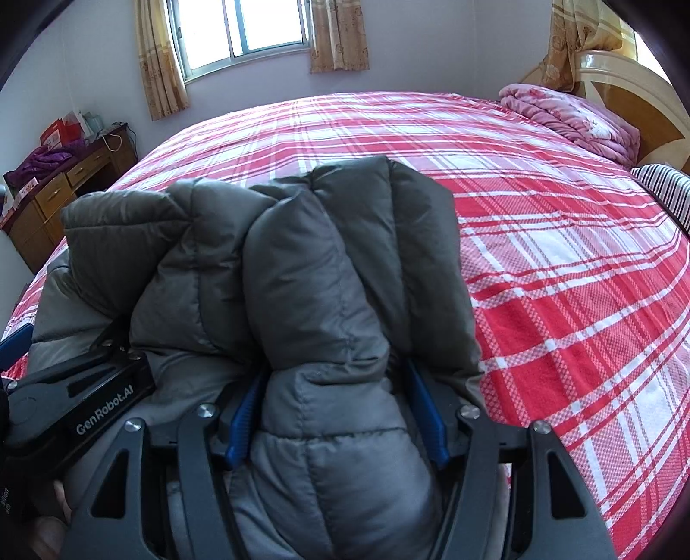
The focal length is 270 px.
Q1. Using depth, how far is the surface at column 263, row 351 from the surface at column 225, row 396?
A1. 2.8 centimetres

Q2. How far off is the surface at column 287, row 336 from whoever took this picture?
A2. 8.6 centimetres

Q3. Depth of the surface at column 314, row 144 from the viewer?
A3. 34.1 centimetres

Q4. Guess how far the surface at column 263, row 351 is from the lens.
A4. 10.4 centimetres

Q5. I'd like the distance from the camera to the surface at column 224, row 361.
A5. 10.3 centimetres

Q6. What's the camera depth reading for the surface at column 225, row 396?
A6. 7.9 centimetres

